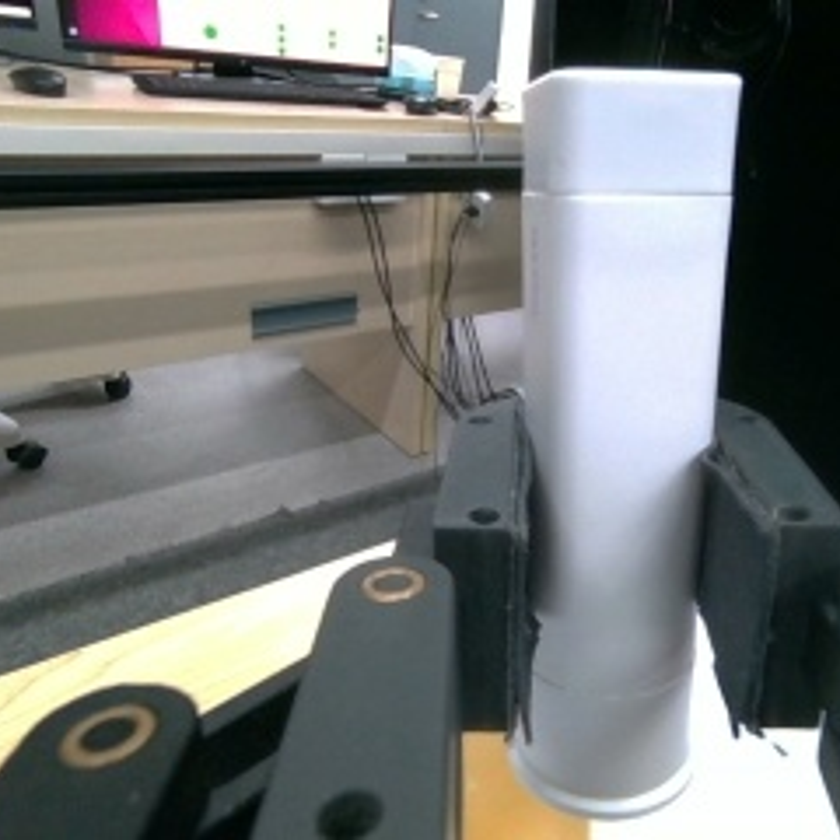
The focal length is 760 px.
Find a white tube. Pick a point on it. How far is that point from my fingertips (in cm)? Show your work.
Where the fingertips would meet: pixel (594, 470), depth ≈ 11.4 cm
White tube: pixel (628, 131), depth ≈ 7.9 cm
Forward = object depth - fingertip depth = 7.9 - 11.4 = -3.5 cm
Right of the fingertips ≈ 0.1 cm
Down from the fingertips ≈ -3.8 cm
Straight-line distance = sqrt(forward^2 + right^2 + down^2) = sqrt((-3.5)^2 + 0.1^2 + (-3.8)^2) = 5.2 cm
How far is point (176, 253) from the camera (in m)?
1.224
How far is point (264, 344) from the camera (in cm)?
139.8
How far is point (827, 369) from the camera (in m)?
1.136
